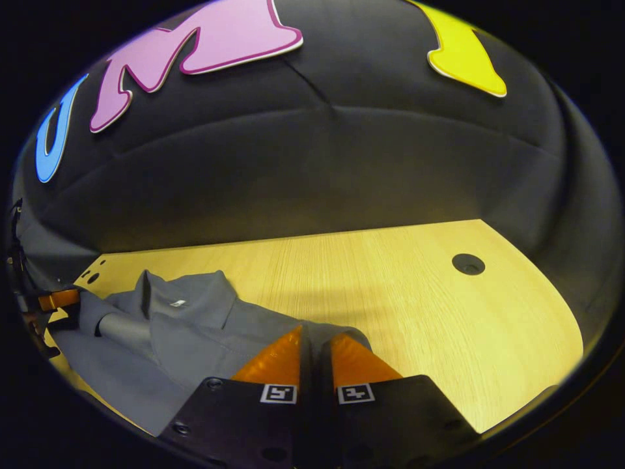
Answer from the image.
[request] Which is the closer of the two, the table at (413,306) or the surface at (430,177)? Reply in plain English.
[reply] The table at (413,306) is closer to the camera.
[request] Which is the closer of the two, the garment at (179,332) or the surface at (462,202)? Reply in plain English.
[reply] The garment at (179,332) is closer to the camera.
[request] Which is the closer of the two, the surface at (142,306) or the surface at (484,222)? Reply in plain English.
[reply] The surface at (142,306) is closer to the camera.
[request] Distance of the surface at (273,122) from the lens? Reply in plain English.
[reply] Close to 21.5 cm.
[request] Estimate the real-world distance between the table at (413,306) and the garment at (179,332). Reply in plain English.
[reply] They're about 26.2 cm apart.
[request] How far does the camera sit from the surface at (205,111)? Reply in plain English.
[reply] Close to 19.0 cm.
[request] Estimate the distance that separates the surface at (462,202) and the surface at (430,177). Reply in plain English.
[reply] It comes to 10.7 cm.
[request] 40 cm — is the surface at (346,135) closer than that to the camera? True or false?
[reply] true
